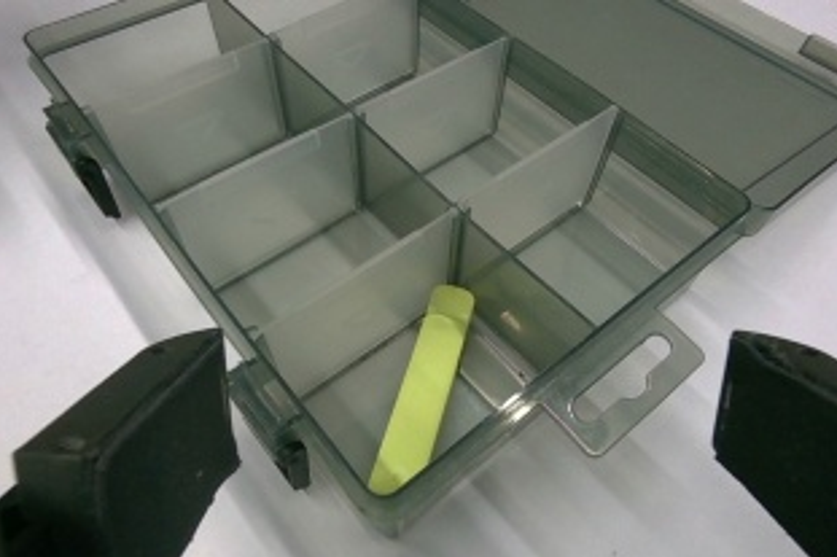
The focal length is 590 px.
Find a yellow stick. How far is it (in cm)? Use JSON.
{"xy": [423, 388], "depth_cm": 15.9}
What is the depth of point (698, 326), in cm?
18.7
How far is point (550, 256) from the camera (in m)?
0.20
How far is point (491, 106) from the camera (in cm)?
21.7
